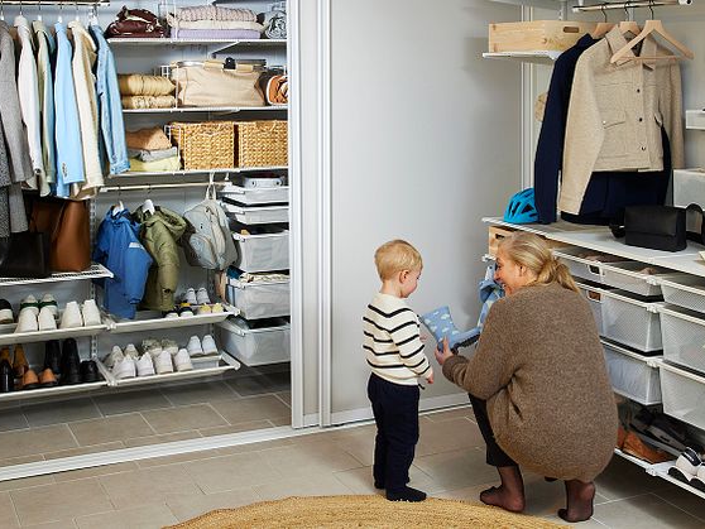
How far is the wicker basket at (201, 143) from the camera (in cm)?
549.2
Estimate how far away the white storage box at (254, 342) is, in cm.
563.3
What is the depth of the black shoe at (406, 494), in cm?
389.5
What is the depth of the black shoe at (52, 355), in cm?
525.0
